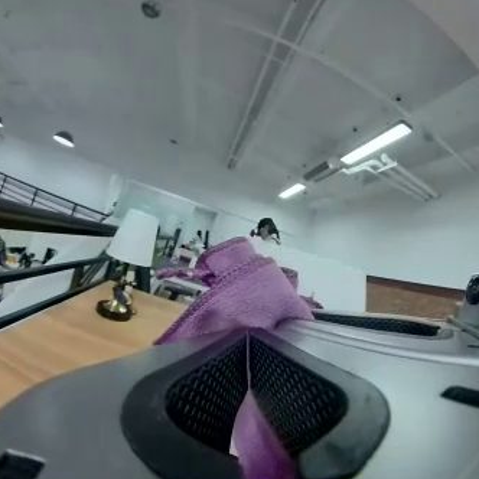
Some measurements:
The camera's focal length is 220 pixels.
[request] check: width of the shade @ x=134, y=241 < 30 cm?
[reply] yes
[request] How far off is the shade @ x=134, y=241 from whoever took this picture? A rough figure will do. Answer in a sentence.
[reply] Its depth is about 67 cm.
